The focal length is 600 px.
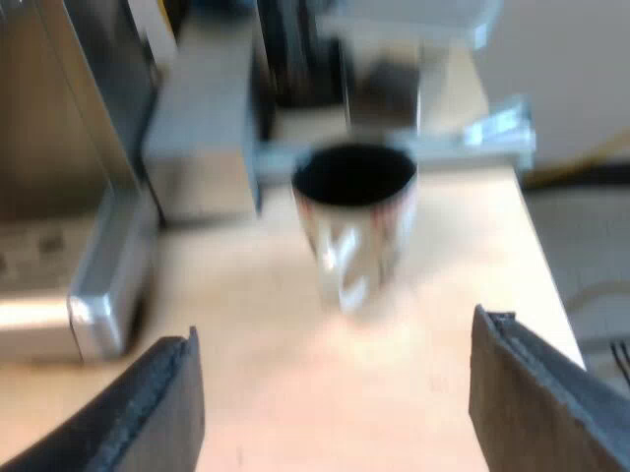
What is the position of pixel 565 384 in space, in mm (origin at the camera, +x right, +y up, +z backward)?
(34, -20, -86)

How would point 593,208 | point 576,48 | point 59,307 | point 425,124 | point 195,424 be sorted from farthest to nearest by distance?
point 593,208 > point 576,48 > point 425,124 > point 59,307 > point 195,424

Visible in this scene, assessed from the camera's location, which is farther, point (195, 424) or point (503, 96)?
point (503, 96)

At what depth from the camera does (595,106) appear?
4.487 ft

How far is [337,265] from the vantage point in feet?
1.209

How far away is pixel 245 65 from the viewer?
0.551 m

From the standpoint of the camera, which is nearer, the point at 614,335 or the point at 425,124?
the point at 425,124

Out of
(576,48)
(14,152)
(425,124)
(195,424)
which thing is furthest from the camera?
(576,48)

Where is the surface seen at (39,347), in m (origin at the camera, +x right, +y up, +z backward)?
(-0.185, -0.066, -0.394)

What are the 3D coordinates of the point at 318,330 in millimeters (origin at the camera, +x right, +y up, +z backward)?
(-4, -60, -426)

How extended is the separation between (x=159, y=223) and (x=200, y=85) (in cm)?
12.8

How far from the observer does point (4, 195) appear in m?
0.477

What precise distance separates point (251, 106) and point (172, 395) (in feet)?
1.486

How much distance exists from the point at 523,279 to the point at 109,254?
11.72 inches

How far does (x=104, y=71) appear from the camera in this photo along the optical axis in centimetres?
42.9

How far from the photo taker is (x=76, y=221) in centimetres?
45.1

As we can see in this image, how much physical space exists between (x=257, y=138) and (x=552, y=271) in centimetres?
109.5

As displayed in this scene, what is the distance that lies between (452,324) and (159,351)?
0.340 meters

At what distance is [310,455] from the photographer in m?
0.359

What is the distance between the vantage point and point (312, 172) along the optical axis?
0.406m

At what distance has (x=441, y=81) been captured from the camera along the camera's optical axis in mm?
642

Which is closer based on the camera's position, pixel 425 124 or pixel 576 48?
pixel 425 124

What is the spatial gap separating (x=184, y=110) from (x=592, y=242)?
4.149 ft
